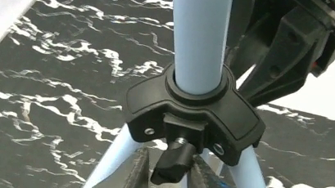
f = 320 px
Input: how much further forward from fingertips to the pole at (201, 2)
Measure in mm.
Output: 8 millimetres.
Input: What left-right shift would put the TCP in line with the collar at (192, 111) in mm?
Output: Right: 11 millimetres.
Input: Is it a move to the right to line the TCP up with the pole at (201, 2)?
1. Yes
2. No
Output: 1
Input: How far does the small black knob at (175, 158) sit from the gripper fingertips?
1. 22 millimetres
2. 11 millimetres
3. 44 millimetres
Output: 1
